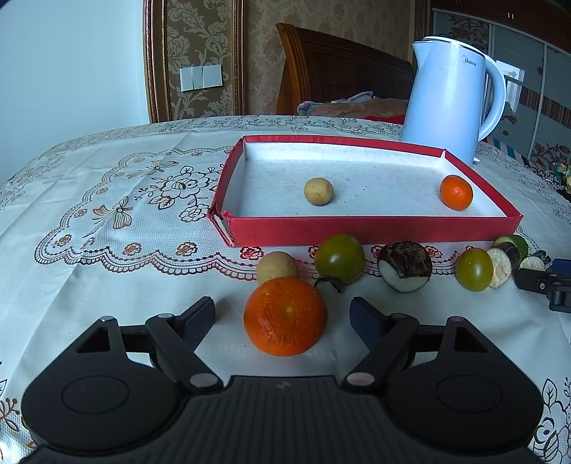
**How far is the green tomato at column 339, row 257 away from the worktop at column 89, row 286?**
0.186 m

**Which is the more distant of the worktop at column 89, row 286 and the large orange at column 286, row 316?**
the worktop

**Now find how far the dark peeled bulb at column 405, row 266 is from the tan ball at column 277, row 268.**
0.085 m

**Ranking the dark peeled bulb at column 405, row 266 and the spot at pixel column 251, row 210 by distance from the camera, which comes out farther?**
the spot at pixel column 251, row 210

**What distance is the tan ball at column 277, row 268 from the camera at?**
0.160 m

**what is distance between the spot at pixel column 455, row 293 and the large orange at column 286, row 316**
0.139 m

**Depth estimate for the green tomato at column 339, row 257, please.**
0.167 m

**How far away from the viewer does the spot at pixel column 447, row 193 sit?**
0.257 m

